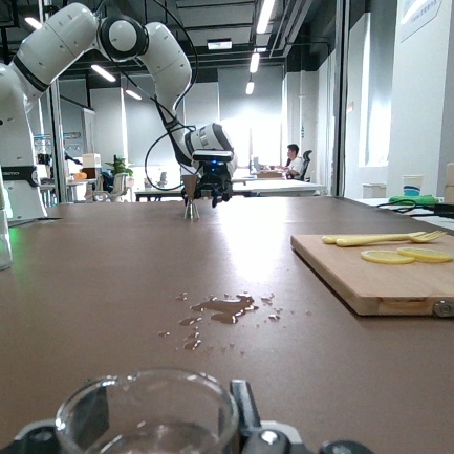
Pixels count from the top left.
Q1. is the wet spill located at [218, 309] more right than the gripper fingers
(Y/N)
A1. Y.

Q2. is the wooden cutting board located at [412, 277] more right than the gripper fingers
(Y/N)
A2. Y.

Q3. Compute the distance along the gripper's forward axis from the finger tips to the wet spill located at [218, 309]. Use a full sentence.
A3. The remaining forward travel before the fingers are even with the wet spill located at [218, 309] is 20.6 cm.

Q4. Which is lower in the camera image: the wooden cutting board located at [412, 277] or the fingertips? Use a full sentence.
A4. In the camera image, the fingertips appear lower than the wooden cutting board located at [412, 277].

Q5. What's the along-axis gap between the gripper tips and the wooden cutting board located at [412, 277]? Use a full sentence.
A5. The along-axis distance from the fingertips to the wooden cutting board located at [412, 277] works out to 22.8 cm.

